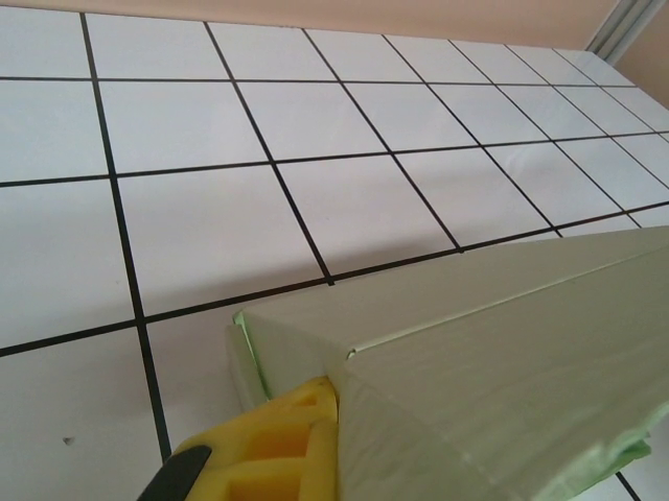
[request] Tell me how far into the scene the surface at [141, 453] sits, measured from the camera. Roughly is fine. Don't use digits.
[reply] one hundred sixty millimetres
[request] Pick the nearer of the surface at [48, 194] and the surface at [218, 99].
[reply] the surface at [48, 194]
[request] What is the distance between the camera and the surface at [51, 313]? Roughly is fine. Don't use digits.
[reply] one hundred eighty-five millimetres
[request] Depth comparison between the surface at [601, 215] and the surface at [462, 402]: which is farther?
[reply] the surface at [601, 215]
[request] How far back from the lens is the surface at [234, 329]? Roughly is fine. Don't use digits.
[reply] one hundred eighty-seven millimetres
